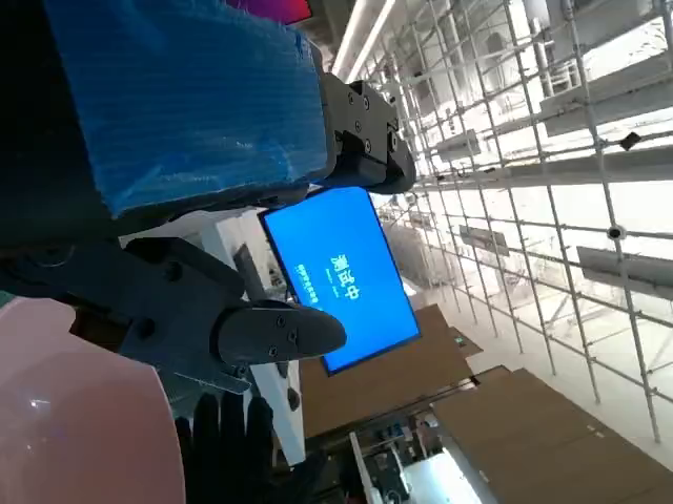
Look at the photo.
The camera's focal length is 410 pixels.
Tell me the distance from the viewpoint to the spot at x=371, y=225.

It's about 131.2 centimetres away.

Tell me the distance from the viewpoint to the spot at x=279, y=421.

It's about 112.2 centimetres away.

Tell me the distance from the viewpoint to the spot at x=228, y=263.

It's about 108.5 centimetres away.

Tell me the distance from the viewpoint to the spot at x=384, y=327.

It's about 132.8 centimetres away.

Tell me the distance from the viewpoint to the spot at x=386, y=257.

It's about 132.3 centimetres away.

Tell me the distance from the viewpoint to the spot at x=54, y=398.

It's about 29.3 centimetres away.

